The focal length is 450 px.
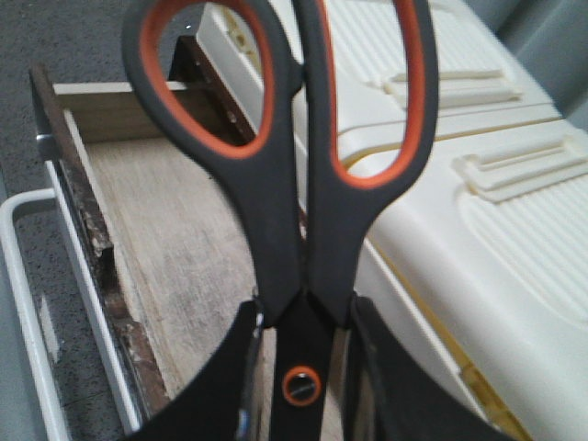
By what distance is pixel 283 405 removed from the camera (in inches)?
4.41

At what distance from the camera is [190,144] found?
10.7 cm

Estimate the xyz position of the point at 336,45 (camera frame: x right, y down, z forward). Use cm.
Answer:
(2.4, -10.0, 27.2)

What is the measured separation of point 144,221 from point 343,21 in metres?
0.19

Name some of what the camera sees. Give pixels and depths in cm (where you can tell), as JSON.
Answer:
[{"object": "cream ribbed lid", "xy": [478, 184], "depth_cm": 22.7}, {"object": "drawer", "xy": [175, 258], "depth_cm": 29.8}, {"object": "scissors", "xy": [303, 184]}]

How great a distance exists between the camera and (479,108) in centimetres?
30.1

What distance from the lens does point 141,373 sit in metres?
0.18

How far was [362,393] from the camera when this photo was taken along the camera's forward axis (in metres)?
0.09

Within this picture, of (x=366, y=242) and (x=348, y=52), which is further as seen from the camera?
(x=348, y=52)

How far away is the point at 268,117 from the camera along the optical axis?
11.0 centimetres

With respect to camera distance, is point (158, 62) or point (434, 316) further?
point (434, 316)

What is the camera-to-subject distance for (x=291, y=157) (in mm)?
112

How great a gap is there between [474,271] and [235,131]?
166mm

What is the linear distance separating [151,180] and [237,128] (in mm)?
90

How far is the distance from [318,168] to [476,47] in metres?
0.30

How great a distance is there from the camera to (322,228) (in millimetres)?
113

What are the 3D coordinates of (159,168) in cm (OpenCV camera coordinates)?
(-10.4, -3.2, 34.1)

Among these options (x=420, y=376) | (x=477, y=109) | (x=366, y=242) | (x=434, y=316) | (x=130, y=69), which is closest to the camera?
(x=420, y=376)
